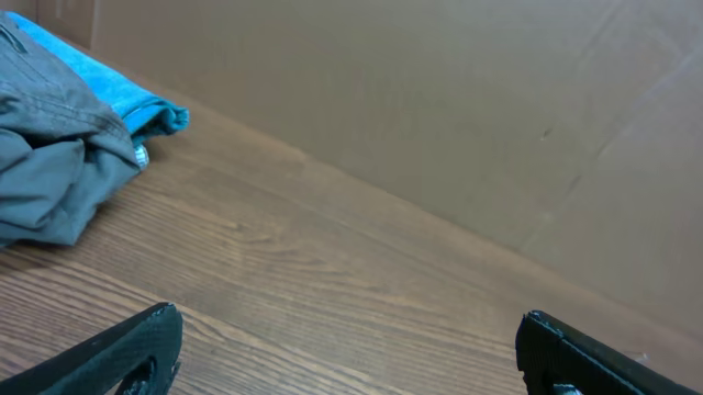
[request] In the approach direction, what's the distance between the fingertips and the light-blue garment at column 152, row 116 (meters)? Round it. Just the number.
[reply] 0.28
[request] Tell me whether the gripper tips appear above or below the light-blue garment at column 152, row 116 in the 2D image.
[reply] below
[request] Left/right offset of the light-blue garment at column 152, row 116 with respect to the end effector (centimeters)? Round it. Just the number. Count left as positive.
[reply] 20
